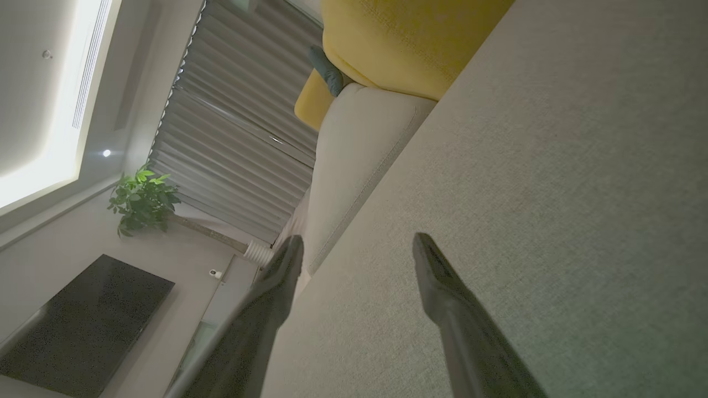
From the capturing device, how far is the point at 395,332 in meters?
0.23

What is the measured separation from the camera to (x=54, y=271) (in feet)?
7.52

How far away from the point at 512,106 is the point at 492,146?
41 mm

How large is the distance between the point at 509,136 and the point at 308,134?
382.5 cm

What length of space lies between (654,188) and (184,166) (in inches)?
178.66

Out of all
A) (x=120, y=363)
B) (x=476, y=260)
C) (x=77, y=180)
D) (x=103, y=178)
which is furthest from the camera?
(x=103, y=178)

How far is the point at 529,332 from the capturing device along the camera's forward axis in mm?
145

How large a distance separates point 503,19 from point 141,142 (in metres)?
4.49

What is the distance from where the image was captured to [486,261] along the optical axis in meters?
0.19

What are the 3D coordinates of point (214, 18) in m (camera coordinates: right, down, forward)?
(-1.637, -2.377, 3.100)

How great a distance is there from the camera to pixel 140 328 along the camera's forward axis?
230.8cm

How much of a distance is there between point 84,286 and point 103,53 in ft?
6.97

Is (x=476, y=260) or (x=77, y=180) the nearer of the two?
(x=476, y=260)

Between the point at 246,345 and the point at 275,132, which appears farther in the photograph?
the point at 275,132

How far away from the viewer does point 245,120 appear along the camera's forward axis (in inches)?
142.72

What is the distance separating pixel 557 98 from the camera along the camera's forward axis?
19.6cm

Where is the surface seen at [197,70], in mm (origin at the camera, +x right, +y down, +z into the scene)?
(-1942, -1875, 3319)

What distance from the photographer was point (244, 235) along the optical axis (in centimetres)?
423.0

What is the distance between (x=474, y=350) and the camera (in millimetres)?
62

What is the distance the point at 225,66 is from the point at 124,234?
2.31 meters

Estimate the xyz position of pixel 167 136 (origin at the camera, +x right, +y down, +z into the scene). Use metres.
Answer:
(-2.517, -1.140, 3.615)

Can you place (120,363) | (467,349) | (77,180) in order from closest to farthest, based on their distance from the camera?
(467,349), (120,363), (77,180)

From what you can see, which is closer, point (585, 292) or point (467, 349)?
point (467, 349)
